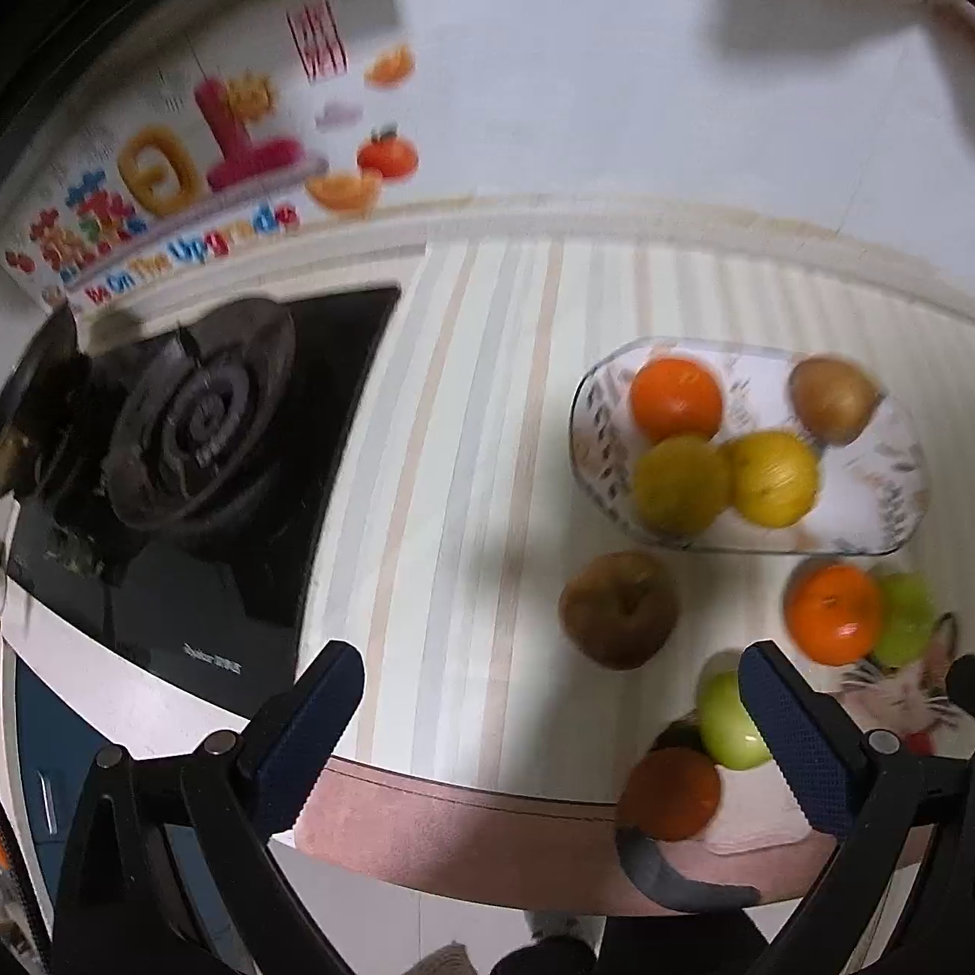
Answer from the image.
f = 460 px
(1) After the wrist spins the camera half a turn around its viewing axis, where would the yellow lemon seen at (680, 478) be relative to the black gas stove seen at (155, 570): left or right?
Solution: left
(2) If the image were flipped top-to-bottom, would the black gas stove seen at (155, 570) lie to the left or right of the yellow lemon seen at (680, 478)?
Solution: left
